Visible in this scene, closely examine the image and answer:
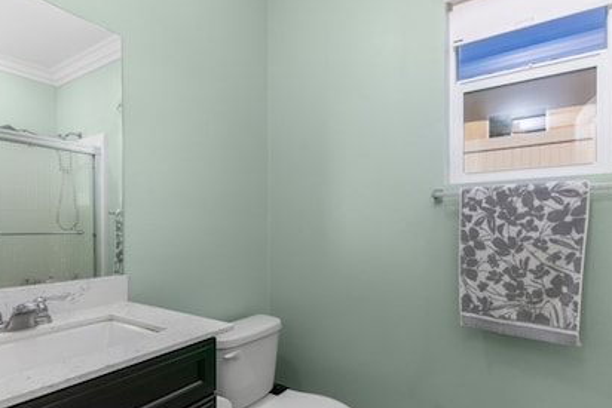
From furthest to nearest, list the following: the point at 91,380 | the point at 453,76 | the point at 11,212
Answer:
the point at 453,76, the point at 11,212, the point at 91,380

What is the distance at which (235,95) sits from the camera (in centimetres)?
183

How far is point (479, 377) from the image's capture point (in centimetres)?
133

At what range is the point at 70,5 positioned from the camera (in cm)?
130

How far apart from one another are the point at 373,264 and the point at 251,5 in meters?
1.47

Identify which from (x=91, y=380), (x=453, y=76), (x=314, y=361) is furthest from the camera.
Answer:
(x=314, y=361)

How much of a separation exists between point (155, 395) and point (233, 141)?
48.0 inches

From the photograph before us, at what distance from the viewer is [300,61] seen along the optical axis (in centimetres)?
190

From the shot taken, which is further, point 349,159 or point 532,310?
point 349,159

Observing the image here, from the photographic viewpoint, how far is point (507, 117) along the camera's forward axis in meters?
1.35

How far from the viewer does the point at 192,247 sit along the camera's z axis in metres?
1.60

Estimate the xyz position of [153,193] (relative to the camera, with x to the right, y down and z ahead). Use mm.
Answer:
(-600, -34, 1471)

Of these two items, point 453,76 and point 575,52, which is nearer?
point 575,52

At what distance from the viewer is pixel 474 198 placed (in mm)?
1314

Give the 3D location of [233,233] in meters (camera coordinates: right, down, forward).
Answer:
(-0.35, 0.15, 1.78)

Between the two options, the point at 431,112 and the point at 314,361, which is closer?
the point at 431,112

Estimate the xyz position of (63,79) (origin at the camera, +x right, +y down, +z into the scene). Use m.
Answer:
(-0.82, -0.41, 1.29)

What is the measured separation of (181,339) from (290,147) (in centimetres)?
121

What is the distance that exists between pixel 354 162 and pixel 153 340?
1.13 meters

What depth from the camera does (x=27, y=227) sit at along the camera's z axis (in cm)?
118

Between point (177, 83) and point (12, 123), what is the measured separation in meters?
0.61

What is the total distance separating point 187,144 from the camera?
160 centimetres

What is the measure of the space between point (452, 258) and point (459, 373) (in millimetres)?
463
